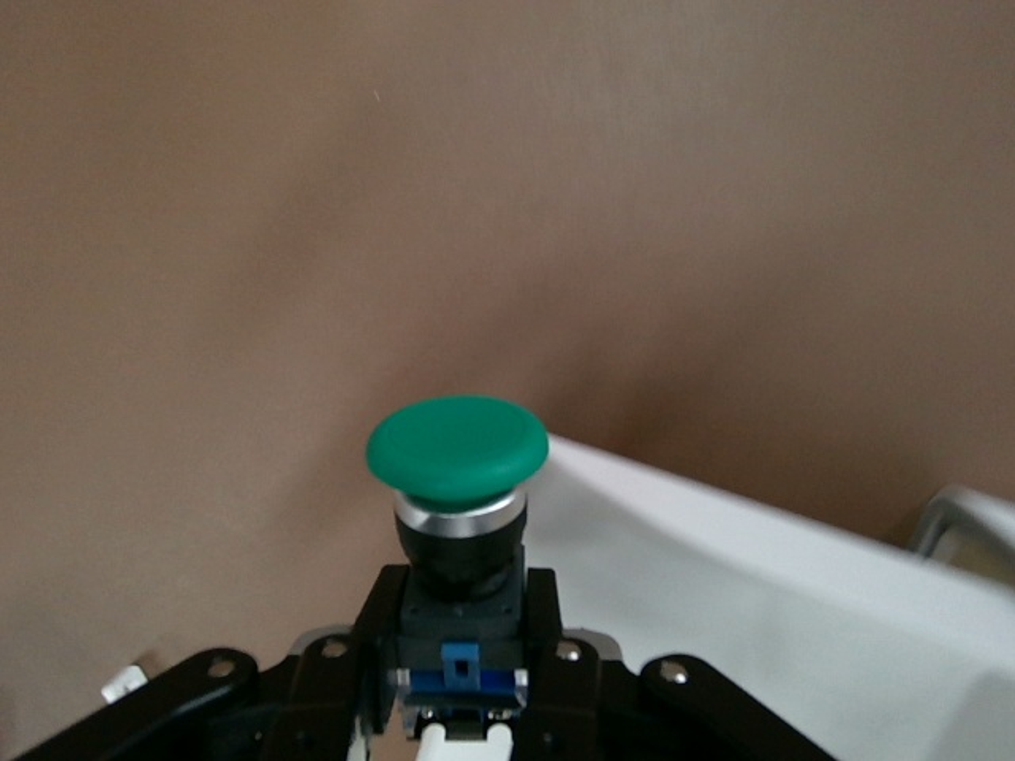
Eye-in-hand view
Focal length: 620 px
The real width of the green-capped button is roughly 1.4 inches.
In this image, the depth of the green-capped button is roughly 4.9 inches.
